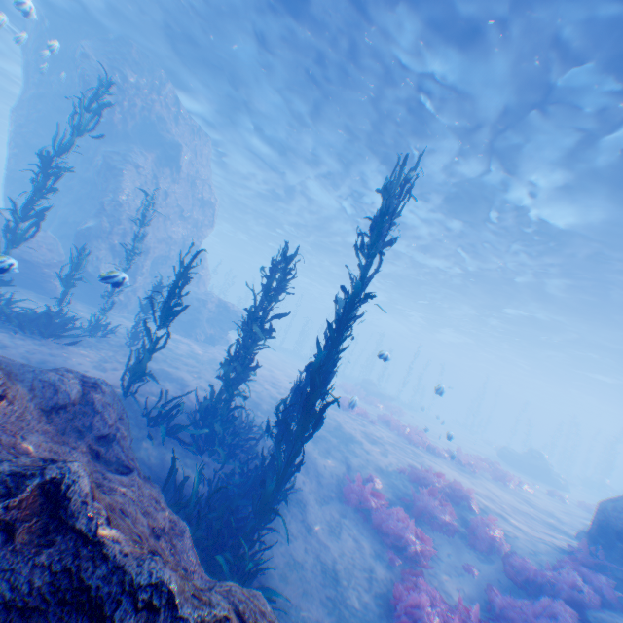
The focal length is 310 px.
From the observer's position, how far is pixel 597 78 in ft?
28.4

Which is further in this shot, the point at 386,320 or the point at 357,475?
the point at 386,320

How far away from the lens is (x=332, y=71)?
12.0 metres

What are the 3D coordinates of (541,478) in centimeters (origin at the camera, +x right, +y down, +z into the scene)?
(1878, 1362, 2541)

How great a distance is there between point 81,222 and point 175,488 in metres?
17.0

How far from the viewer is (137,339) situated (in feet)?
38.0

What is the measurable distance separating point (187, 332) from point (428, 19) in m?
18.4

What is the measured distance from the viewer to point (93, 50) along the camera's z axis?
1452cm

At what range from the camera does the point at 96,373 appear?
800 centimetres

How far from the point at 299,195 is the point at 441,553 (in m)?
22.3

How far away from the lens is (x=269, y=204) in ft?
93.5

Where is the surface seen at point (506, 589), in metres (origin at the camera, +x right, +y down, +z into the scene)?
(4.93, 7.02, 7.87)

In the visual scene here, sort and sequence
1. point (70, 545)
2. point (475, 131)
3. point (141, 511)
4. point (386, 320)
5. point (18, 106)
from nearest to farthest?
point (70, 545) → point (141, 511) → point (475, 131) → point (18, 106) → point (386, 320)

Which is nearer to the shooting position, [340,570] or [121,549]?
[121,549]

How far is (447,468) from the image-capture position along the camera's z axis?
1448 cm

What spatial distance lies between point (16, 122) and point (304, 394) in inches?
911

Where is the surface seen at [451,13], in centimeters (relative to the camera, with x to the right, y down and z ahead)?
(387, -826, 862)

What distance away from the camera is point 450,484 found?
11.4m

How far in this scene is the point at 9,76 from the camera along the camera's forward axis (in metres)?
25.4

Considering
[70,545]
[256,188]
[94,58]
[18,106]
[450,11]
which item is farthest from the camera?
[256,188]

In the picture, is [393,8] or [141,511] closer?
[141,511]

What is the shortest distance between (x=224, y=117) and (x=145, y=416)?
17392 mm

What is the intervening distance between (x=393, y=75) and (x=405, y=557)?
15097 millimetres
